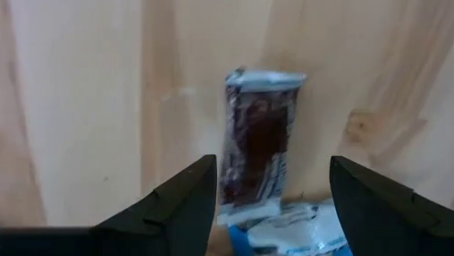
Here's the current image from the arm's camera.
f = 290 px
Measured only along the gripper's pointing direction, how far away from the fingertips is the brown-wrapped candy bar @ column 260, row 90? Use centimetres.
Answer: 1.1 centimetres.
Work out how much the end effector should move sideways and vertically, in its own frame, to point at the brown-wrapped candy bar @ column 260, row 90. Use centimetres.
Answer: Left by 0.6 centimetres, then up by 2.7 centimetres.
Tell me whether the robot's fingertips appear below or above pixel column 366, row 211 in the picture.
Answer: Above.
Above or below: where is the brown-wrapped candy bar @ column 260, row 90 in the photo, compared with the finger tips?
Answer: Above.
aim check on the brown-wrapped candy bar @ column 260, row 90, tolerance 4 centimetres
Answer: Yep.
